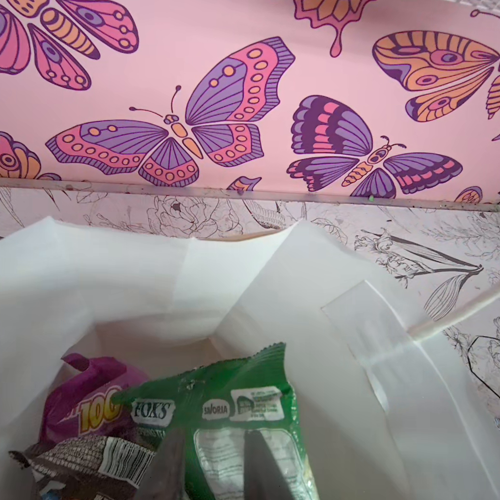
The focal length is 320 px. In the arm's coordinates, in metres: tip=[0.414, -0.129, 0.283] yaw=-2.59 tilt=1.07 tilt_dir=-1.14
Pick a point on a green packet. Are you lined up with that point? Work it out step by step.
Green packet: at (237, 406)
Going straight down, the gripper lands at: (150, 485)
Offset right in the picture: about 0.021 m
Offset up in the picture: about 0.021 m
Picture right, in the arm's axes = (cos(yaw), sin(yaw)) = (cos(-2.59), sin(-2.59)) = (-0.852, -0.524)
Picture up, in the arm's axes = (-sin(yaw), cos(yaw)) = (0.524, -0.852)
Move = offset right * picture right + offset up * picture up = 0.021 * (-0.852, -0.524) + 0.021 * (0.524, -0.852) = (-0.007, -0.029) m
New position = tip + move = (0.414, -0.129) + (-0.007, -0.029) = (0.407, -0.158) m
Distance to move = sqrt((-0.007)^2 + (-0.029)^2) = 0.030 m
Lined up (within 0.02 m)? 0.030 >= 0.02, so no
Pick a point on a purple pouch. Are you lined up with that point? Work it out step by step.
Purple pouch: at (90, 406)
Going straight down, the gripper lands at: (150, 485)
Offset right in the picture: about -0.052 m
Offset up in the picture: about 0.038 m
Picture right, in the arm's axes = (cos(yaw), sin(yaw)) = (cos(-2.59), sin(-2.59)) = (-0.852, -0.524)
Picture up, in the arm's axes = (-sin(yaw), cos(yaw)) = (0.524, -0.852)
Move = offset right * picture right + offset up * picture up = -0.052 * (-0.852, -0.524) + 0.038 * (0.524, -0.852) = (0.064, -0.005) m
New position = tip + move = (0.414, -0.129) + (0.064, -0.005) = (0.478, -0.134) m
Distance to move = sqrt(0.064^2 + (-0.005)^2) = 0.064 m
Lined up (within 0.02 m)? 0.064 >= 0.02, so no
